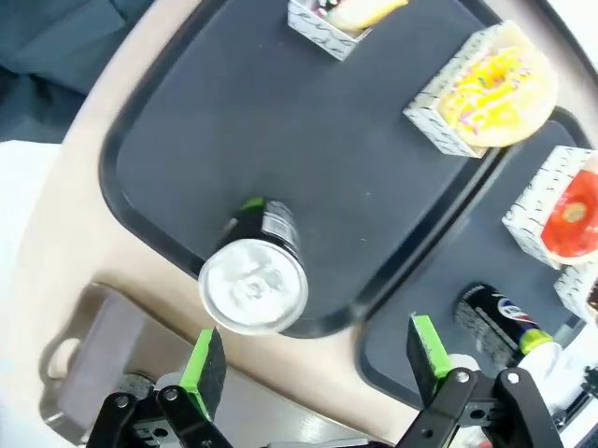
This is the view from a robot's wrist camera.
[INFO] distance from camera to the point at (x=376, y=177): 263 mm
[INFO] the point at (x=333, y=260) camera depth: 280 mm
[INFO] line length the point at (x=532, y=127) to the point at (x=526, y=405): 174 mm
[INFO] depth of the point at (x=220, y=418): 324 mm
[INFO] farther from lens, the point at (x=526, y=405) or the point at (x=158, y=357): the point at (x=158, y=357)
